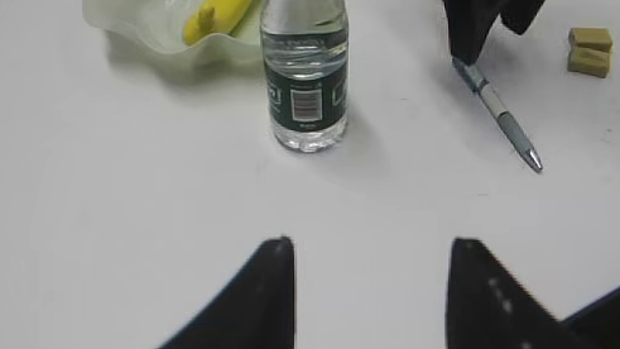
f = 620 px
Which of these is nearer to the robot's fingertips: the grey pen seen at <472, 76> or the bottle seen at <303, 19>? Tell me briefly. Answer: It's the bottle that's closer.
